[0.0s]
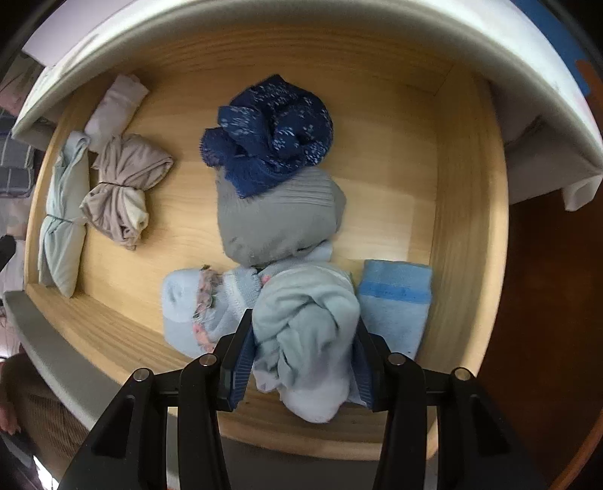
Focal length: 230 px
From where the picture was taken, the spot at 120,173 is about 5.0 inches away.
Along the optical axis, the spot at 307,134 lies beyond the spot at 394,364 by 1.6 inches.
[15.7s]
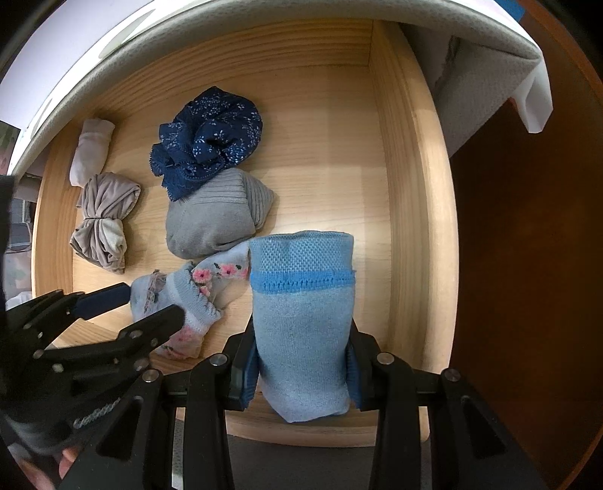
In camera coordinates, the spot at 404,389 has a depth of 2.4 inches.
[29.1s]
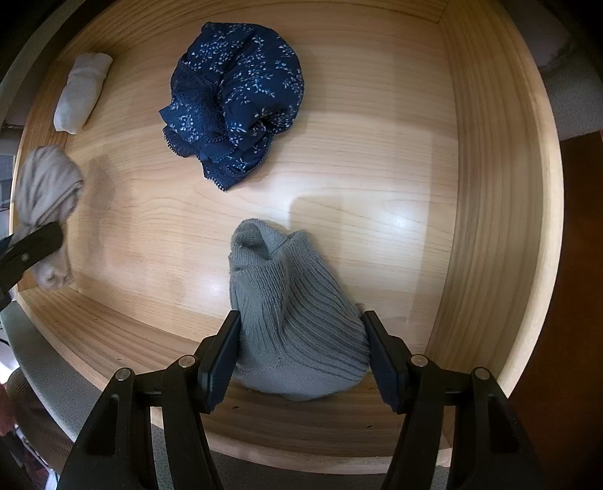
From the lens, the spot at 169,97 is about 3.9 inches away.
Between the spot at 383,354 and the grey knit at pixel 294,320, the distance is 1.5 inches.
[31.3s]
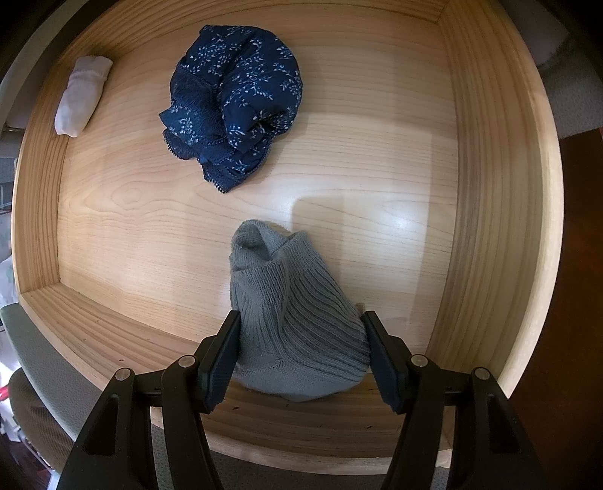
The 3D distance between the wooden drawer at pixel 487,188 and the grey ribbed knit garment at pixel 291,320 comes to 4.8 inches.
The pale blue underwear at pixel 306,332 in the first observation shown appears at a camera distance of 3.2 inches.
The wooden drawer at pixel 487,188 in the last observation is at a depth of 3.5 inches.
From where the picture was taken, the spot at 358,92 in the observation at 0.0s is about 6.0 inches away.
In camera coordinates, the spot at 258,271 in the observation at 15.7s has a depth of 3.4 inches.
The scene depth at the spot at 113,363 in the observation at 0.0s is 4.1 inches.
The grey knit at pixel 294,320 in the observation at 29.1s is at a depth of 3.8 inches.
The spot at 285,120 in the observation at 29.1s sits 3.3 inches from the camera.
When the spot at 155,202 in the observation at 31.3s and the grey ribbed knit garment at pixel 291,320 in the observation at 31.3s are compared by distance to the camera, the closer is the grey ribbed knit garment at pixel 291,320 in the observation at 31.3s.
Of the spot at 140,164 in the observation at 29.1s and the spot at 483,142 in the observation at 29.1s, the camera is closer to the spot at 483,142 in the observation at 29.1s.
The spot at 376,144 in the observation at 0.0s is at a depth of 5.9 inches.
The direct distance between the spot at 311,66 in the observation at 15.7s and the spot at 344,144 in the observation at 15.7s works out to 4.2 inches.
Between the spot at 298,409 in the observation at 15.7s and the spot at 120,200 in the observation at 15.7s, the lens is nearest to the spot at 298,409 in the observation at 15.7s.
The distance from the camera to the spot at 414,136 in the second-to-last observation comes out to 3.5 inches.
